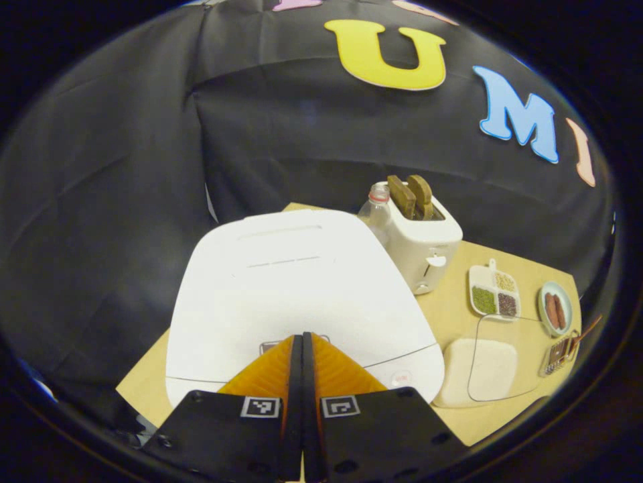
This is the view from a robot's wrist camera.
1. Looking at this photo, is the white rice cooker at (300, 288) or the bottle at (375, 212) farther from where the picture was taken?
The bottle
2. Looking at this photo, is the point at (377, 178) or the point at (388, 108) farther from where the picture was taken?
The point at (377, 178)
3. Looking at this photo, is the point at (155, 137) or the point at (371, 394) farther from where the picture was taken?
The point at (155, 137)
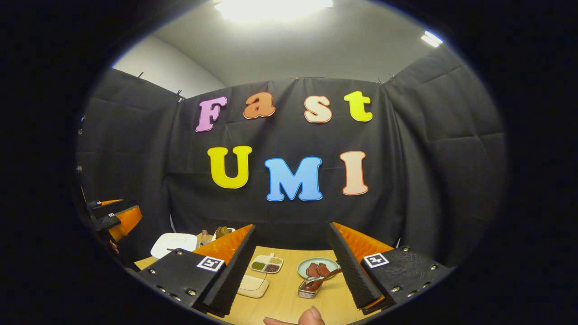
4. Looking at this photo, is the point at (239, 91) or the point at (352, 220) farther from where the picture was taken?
The point at (239, 91)
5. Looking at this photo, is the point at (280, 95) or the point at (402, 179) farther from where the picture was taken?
The point at (280, 95)
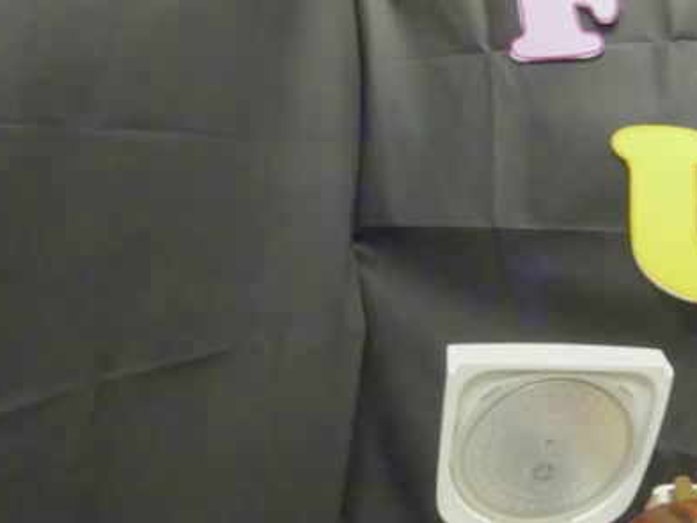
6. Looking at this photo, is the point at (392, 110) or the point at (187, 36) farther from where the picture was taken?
The point at (392, 110)
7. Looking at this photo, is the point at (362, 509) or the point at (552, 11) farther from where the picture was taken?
The point at (362, 509)
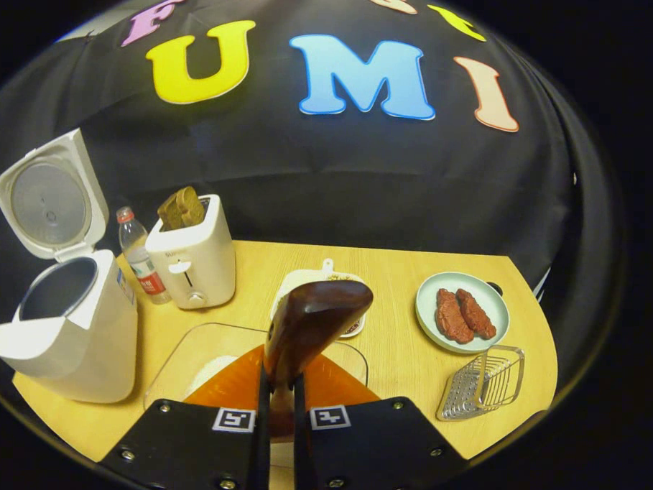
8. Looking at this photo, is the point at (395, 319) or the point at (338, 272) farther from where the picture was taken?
The point at (338, 272)
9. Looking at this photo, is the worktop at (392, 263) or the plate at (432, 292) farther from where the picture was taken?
The worktop
